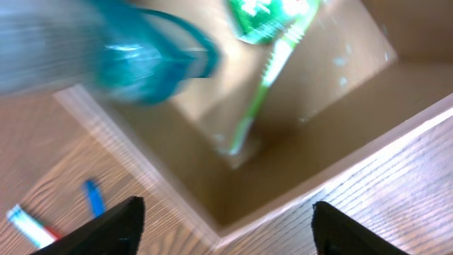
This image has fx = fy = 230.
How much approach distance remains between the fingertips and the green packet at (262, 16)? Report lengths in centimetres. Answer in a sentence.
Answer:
The forward distance from the fingertips along the tool axis to the green packet at (262, 16) is 14.4 centimetres.
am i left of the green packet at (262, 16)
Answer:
Yes
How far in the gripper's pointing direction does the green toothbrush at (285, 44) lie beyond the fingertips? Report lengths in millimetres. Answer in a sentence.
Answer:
Counting only the direction the gripper points, the green toothbrush at (285, 44) is ahead of the jaw tips by 140 millimetres.
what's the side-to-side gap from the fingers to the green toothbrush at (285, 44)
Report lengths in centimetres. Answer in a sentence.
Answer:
The side offset from the fingertips to the green toothbrush at (285, 44) works out to 5.1 centimetres right.
